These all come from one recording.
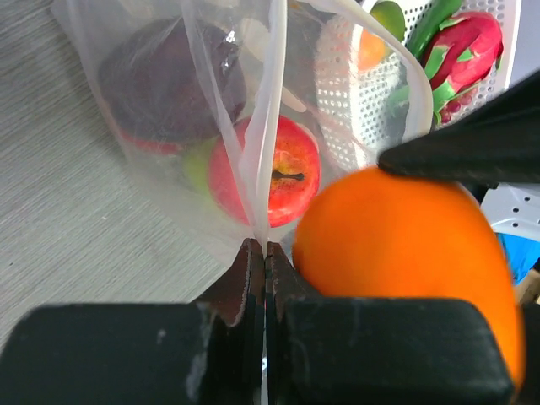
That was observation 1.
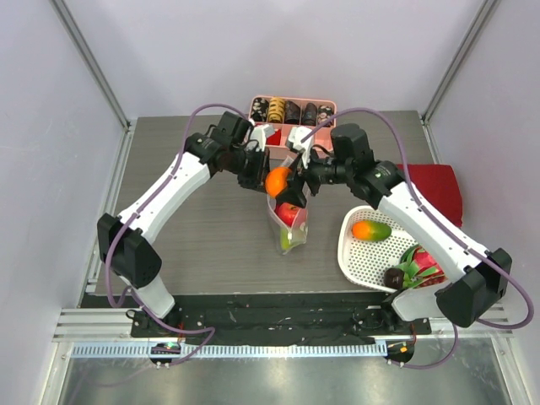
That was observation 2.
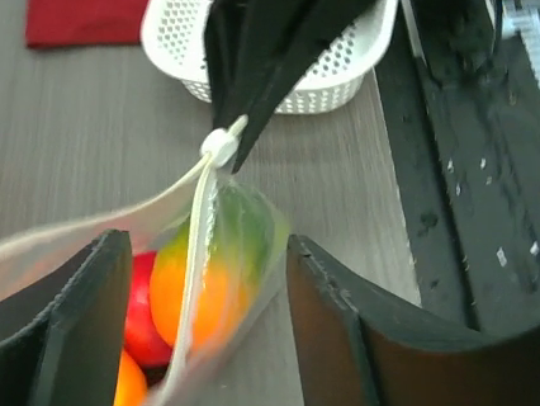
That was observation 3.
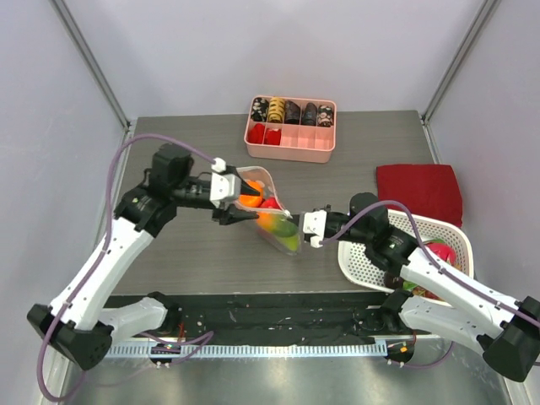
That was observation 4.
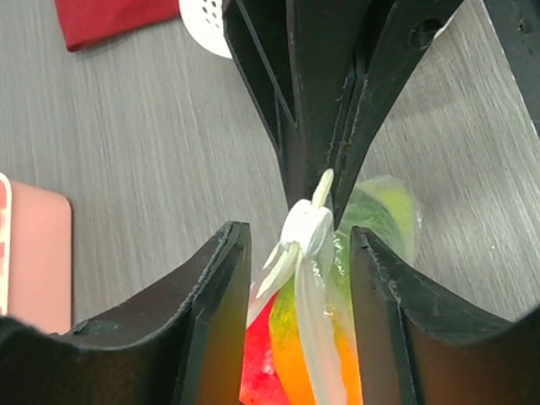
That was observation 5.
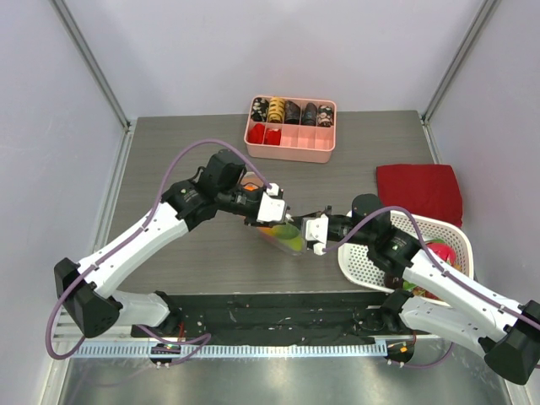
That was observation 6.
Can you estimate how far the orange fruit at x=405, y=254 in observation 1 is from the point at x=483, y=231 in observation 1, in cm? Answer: Best guess: 2.4 centimetres.
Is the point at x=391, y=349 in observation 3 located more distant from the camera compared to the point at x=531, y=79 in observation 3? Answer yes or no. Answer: No
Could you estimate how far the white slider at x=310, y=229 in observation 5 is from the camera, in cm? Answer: 14.1 centimetres from the camera.
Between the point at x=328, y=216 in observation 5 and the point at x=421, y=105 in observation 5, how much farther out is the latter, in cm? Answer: Depth difference is 24.5 centimetres.
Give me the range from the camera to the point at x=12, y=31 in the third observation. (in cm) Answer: Roughly 64.0 centimetres from the viewpoint.
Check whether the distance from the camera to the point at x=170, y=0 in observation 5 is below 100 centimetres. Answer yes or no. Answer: Yes
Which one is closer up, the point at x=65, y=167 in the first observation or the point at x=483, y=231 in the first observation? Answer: The point at x=483, y=231 in the first observation is closest.
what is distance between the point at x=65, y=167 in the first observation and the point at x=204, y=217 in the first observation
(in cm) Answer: Around 14.0 centimetres.
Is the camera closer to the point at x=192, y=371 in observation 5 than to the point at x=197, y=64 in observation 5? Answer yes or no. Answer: Yes
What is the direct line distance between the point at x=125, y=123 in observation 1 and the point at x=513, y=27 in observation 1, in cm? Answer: ~53.8 centimetres
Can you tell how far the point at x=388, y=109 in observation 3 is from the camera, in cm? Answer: 52.3 centimetres.
